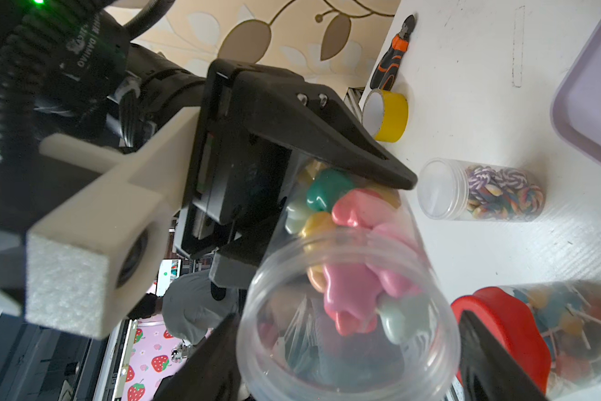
Question: If the camera pans steadily, which direction, right or left, keeps the jar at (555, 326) in view the longest?
Answer: Right

Question: If a marble started at the red lid and rolled straight toward the right edge of the photo, would it cross the photo's centre line?
Answer: No

Question: Looking at a transparency of this image from the side where it reads correctly, is the jar to the left or right?
Answer: Right

Question: If the robot grabbed at the view's centre and missed the red lid, on which side of the red lid did that attempt land, right or left?
Answer: Left

